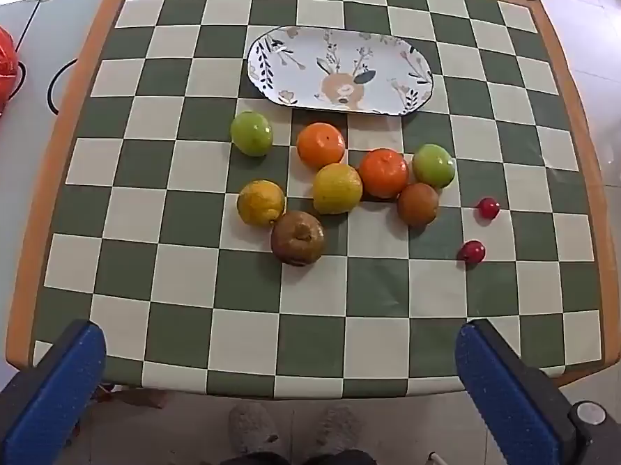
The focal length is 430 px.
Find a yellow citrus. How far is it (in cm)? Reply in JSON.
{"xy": [337, 189], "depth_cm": 50.8}
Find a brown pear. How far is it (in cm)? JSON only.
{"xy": [297, 238], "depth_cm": 48.5}
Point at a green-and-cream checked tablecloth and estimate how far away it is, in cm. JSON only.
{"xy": [205, 296], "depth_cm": 49.1}
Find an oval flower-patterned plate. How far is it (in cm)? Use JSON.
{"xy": [344, 69], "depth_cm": 60.7}
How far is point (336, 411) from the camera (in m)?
1.112
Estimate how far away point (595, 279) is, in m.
0.494
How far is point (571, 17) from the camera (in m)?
1.701
